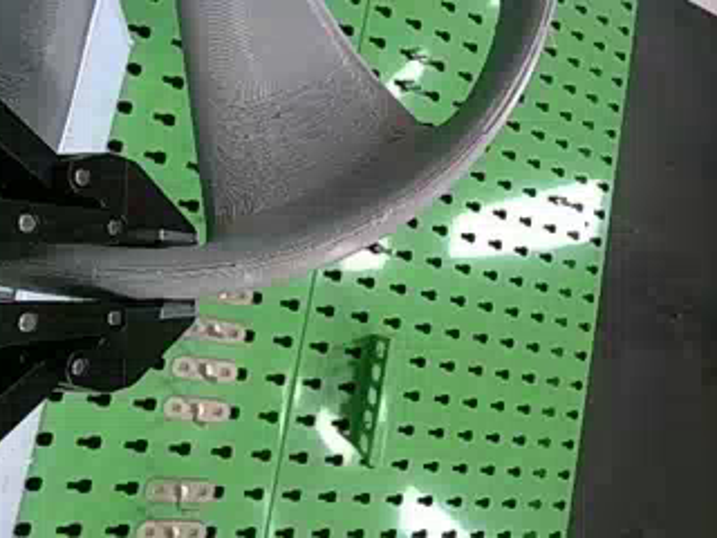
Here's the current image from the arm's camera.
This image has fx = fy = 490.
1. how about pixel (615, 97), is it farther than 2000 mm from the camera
No
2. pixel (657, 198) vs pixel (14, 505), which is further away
pixel (657, 198)
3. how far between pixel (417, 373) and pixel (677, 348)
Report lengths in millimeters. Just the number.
622
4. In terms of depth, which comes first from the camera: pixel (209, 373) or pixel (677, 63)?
pixel (209, 373)
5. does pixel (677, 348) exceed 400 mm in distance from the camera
Yes
